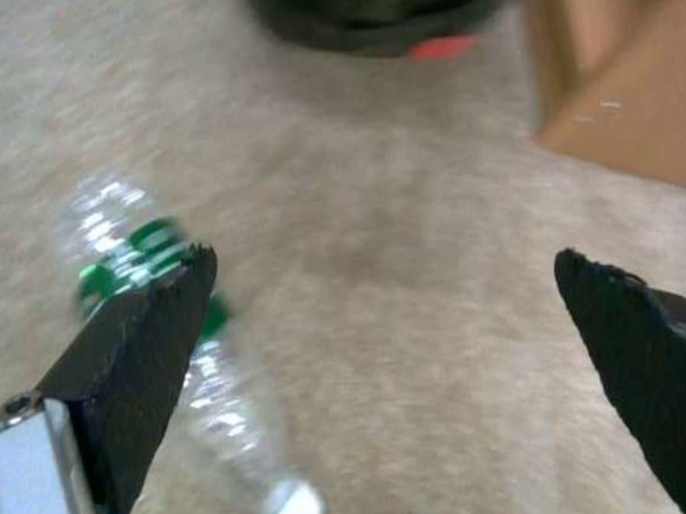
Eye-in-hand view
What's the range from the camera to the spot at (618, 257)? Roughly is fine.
44 centimeters.
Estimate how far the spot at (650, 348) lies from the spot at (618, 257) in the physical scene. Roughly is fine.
43 centimeters.
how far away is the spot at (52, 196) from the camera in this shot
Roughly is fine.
28 centimeters.
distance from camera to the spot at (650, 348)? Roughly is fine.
9 centimeters.
